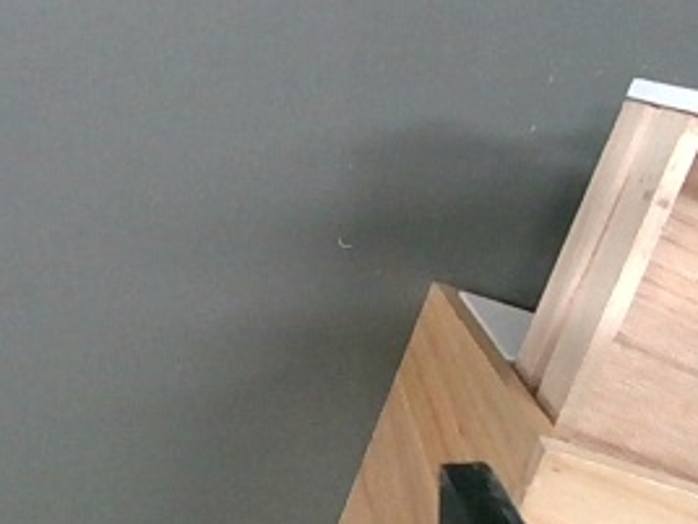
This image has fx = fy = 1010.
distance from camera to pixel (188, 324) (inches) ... 23.3
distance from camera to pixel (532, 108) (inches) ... 22.9
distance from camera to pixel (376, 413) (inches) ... 24.5
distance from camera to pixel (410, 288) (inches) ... 23.7
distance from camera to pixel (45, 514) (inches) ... 24.3
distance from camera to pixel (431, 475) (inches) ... 20.2
